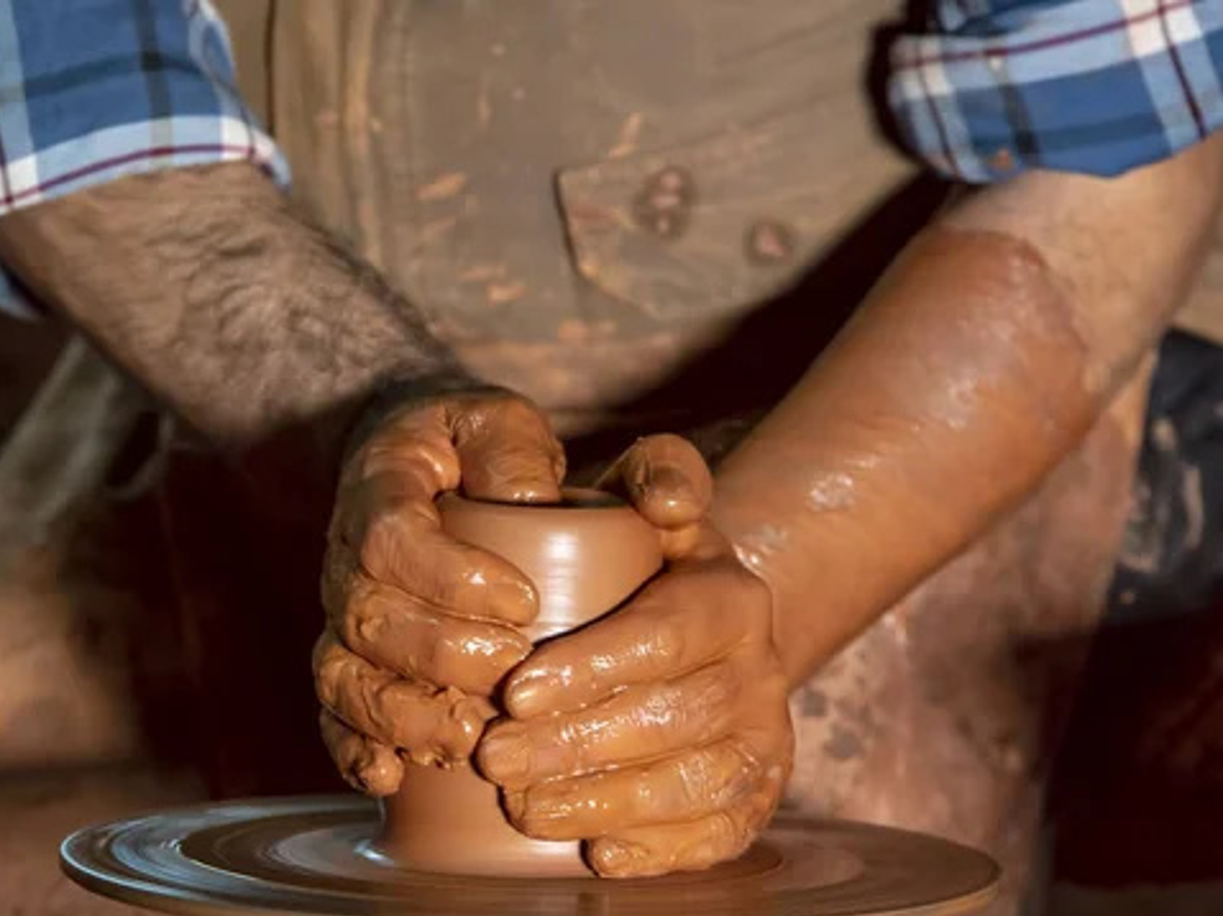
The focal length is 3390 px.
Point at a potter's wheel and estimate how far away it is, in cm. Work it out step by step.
Pixel: (518, 912)
Endpoints: (65, 866), (986, 896)
Size in the image = √((986 − 65)² + (896 − 866)²) = 921 px
Physical size ≈ 37.6 cm
Depth = focal length × physical size ÷ size in the image = 3390 × 37.6 ÷ 921 = 138.4 cm
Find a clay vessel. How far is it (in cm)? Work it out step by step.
Pixel: (574, 597)
Endpoints: (451, 868), (584, 495)
Size in the image = √((584 − 451)² + (868 − 495)²) = 396 px
Physical size ≈ 16.5 cm
Depth = focal length × physical size ÷ size in the image = 3390 × 16.5 ÷ 396 = 141.2 cm
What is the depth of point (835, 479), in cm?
172.4
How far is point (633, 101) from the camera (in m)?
1.911
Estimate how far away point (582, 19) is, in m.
1.902
